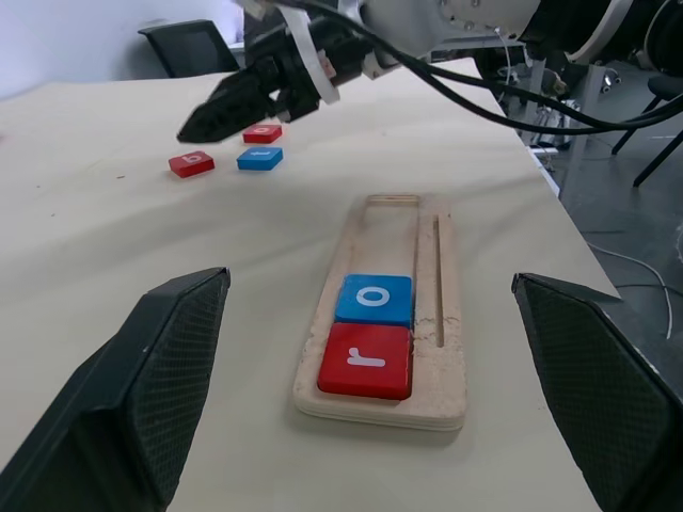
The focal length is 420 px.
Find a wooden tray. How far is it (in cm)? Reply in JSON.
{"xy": [401, 235], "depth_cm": 22.8}
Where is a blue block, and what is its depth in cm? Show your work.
Position in the image: (370, 299)
Opposite edges: (338, 297), (411, 302)
Apparent size = √((411 − 338)² + (302 − 297)²) = 73 px
Physical size ≈ 3.0 cm
Depth = focal length × physical size / apparent size = 420 × 3.0 / 73 = 17.3 cm
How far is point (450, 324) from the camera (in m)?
0.162
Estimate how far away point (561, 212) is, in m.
0.248
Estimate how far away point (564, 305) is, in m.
0.080
